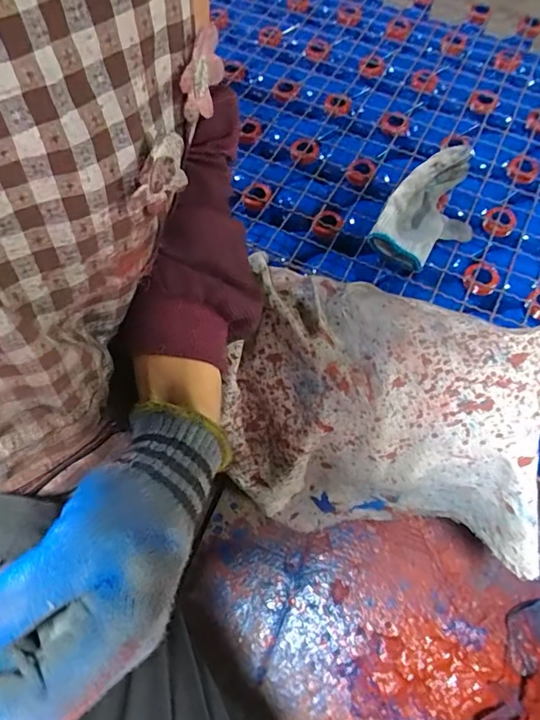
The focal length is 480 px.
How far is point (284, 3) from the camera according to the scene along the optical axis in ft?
2.84

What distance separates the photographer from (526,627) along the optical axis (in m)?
0.57

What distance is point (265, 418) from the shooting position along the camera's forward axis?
406mm

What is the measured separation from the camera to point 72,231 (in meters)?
0.20

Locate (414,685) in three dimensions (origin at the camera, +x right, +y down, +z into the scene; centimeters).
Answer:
(17.6, 39.6, 58.2)

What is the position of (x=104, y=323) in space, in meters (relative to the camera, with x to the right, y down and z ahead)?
(-0.093, -0.021, 0.267)

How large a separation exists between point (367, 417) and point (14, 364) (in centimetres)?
24.2

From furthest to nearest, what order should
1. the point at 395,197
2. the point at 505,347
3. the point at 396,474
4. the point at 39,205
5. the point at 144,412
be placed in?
the point at 395,197 > the point at 396,474 > the point at 505,347 > the point at 144,412 > the point at 39,205

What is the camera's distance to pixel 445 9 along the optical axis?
54.34 inches

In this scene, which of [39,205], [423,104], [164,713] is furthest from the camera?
[423,104]

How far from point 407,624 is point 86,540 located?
0.56 meters

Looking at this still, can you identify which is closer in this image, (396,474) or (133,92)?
(133,92)

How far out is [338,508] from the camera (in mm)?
486

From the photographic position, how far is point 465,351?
0.34 m

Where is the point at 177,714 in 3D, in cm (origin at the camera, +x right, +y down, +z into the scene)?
(-5.7, 21.8, 29.4)

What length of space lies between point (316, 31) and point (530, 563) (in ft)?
2.85

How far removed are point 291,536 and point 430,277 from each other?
1.313 ft

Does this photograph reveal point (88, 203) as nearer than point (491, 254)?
Yes

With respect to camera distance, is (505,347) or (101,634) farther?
(505,347)

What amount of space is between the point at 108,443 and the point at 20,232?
14.4 cm

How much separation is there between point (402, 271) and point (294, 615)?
1.533 feet

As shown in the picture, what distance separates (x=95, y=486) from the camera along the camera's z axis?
21.3 centimetres

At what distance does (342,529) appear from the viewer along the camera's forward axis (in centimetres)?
67.5
